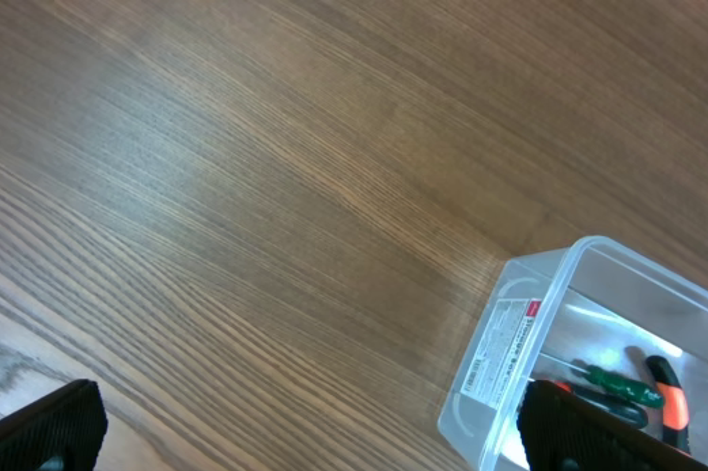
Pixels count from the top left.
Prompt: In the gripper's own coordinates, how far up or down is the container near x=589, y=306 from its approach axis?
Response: down 146 mm

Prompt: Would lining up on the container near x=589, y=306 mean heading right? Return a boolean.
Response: true

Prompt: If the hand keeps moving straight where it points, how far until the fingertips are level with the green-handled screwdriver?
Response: 210 mm

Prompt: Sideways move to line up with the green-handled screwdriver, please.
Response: right 263 mm

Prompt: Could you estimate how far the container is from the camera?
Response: 386 mm

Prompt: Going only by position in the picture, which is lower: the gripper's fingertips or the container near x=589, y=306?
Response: the gripper's fingertips

